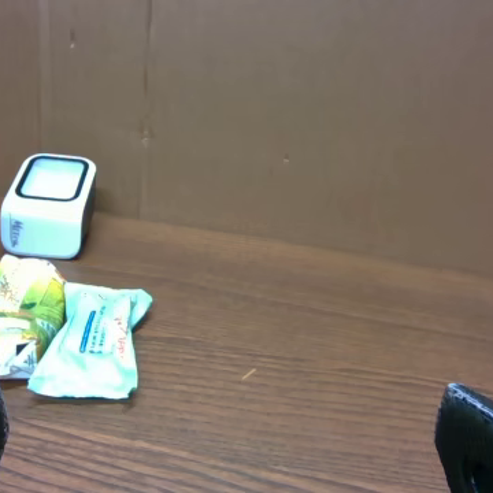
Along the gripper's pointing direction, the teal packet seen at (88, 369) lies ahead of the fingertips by 19 centimetres.
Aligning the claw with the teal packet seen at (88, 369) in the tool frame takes 10 centimetres left and 15 centimetres down.
